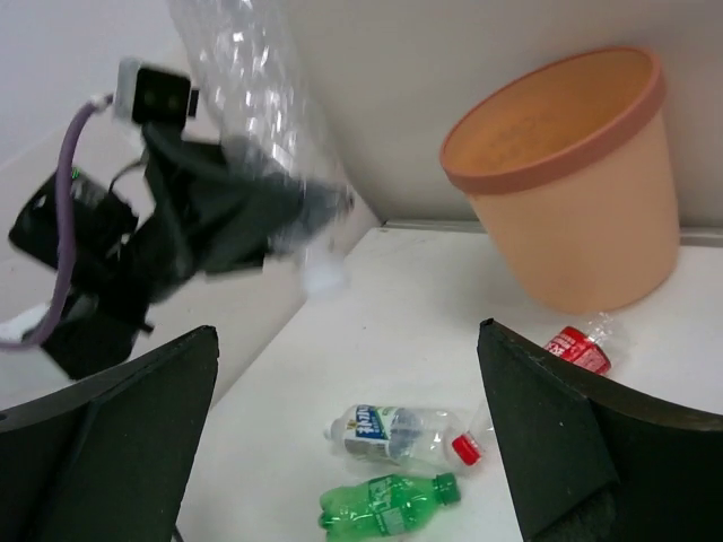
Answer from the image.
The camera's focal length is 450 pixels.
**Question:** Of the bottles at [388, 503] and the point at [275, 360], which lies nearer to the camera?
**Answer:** The bottles at [388, 503]

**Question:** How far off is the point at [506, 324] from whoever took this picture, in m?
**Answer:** 0.628 m

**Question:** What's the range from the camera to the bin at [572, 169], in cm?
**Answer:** 41.5 cm

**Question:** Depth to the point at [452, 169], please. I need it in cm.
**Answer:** 49.9 cm

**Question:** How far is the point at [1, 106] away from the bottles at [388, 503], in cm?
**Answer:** 79.1 cm

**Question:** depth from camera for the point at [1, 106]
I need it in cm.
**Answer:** 67.4 cm

